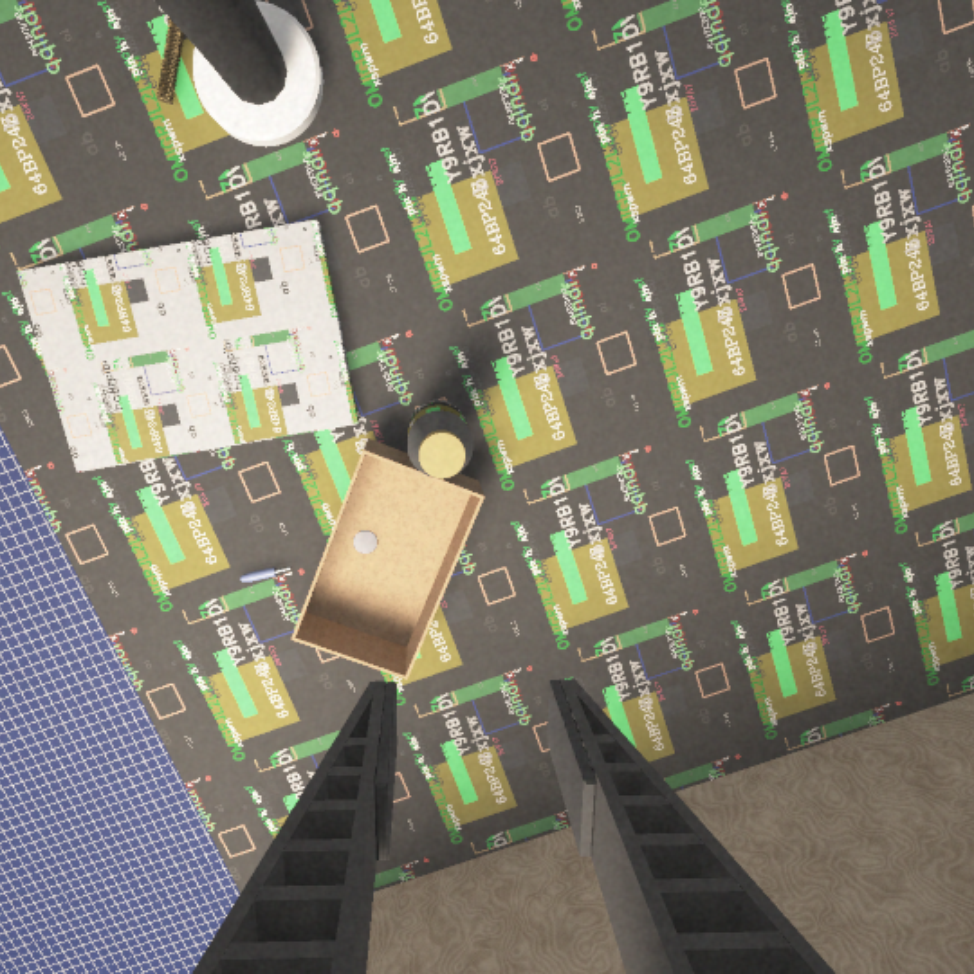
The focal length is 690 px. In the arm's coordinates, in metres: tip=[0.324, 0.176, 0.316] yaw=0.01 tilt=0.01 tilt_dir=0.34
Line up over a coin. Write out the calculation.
Coin: pixel (365, 542)
Where the gripper would land: (438, 462)
Offset right in the picture: about -0.059 m
Offset up in the picture: about -0.091 m
Picture right, in the arm's axes = (cos(yaw), sin(yaw)) = (cos(0.01), sin(0.01)) = (1.000, 0.010)
Picture up, in the arm's axes = (-sin(yaw), cos(yaw)) = (-0.010, 1.000)
Move = offset right * picture right + offset up * picture up = -0.059 * (1.000, 0.010) + (-0.091) * (-0.010, 1.000) = (-0.058, -0.092) m
New position = tip + move = (0.324, 0.176) + (-0.058, -0.092) = (0.266, 0.084) m
Distance to move = sqrt((-0.058)^2 + (-0.092)^2) = 0.109 m
Lined up to begin with (within 0.02 m)? 0.109 >= 0.02, so no
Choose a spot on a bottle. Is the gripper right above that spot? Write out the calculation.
Bottle: pixel (439, 439)
Where the gripper would land: (438, 462)
Offset right in the picture: about 0.000 m
Offset up in the picture: about 0.015 m
Picture right, in the arm's axes = (cos(yaw), sin(yaw)) = (cos(0.01), sin(0.01)) = (1.000, 0.010)
Picture up, in the arm's axes = (-sin(yaw), cos(yaw)) = (-0.010, 1.000)
Move = offset right * picture right + offset up * picture up = 0.000 * (1.000, 0.010) + 0.015 * (-0.010, 1.000) = (0.000, 0.015) m
New position = tip + move = (0.324, 0.176) + (0.000, 0.015) = (0.324, 0.191) m
Distance to move = sqrt(0.000^2 + 0.015^2) = 0.015 m
Lined up (within 0.02 m)? 0.015 < 0.02, so yes
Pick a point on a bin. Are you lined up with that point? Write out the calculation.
Bin: pixel (399, 572)
Where the gripper would land: (438, 462)
Offset right in the picture: about -0.030 m
Offset up in the picture: about -0.121 m
Picture right, in the arm's axes = (cos(yaw), sin(yaw)) = (cos(0.01), sin(0.01)) = (1.000, 0.010)
Picture up, in the arm's axes = (-sin(yaw), cos(yaw)) = (-0.010, 1.000)
Move = offset right * picture right + offset up * picture up = -0.030 * (1.000, 0.010) + (-0.121) * (-0.010, 1.000) = (-0.029, -0.121) m
New position = tip + move = (0.324, 0.176) + (-0.029, -0.121) = (0.295, 0.055) m
Distance to move = sqrt((-0.029)^2 + (-0.121)^2) = 0.124 m
Lined up (within 0.02 m)? 0.124 >= 0.02, so no
